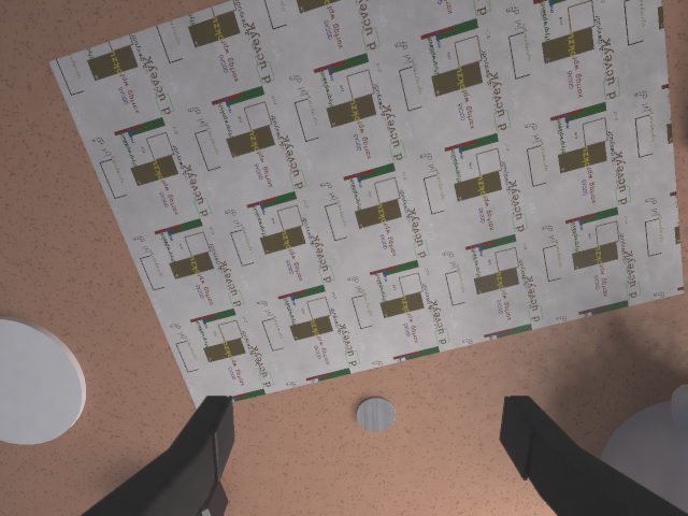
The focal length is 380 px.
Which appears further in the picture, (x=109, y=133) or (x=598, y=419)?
(x=598, y=419)

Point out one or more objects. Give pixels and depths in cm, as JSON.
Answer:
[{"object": "coin", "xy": [375, 414], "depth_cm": 23.7}, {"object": "coaster", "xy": [37, 384], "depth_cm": 23.4}]

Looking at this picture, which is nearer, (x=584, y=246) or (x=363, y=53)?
(x=363, y=53)

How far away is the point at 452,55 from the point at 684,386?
0.692 ft

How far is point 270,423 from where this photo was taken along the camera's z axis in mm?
243

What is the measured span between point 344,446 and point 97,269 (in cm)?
18.5

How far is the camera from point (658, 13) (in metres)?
0.183

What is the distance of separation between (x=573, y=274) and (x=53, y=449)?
1.127ft

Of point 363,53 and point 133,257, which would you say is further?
point 133,257

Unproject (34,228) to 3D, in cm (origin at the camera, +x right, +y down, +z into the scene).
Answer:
(-17.4, -1.7, 21.5)

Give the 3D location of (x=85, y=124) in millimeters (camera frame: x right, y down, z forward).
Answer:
(-136, -70, 200)

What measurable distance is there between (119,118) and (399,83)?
0.146m

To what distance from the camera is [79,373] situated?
0.233 m

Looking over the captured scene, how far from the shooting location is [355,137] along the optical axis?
7.84 inches

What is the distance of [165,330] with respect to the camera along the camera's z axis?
0.228m

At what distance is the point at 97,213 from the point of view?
8.35 inches

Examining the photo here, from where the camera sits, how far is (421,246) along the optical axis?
21.3cm

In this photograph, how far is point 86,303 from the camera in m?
0.225
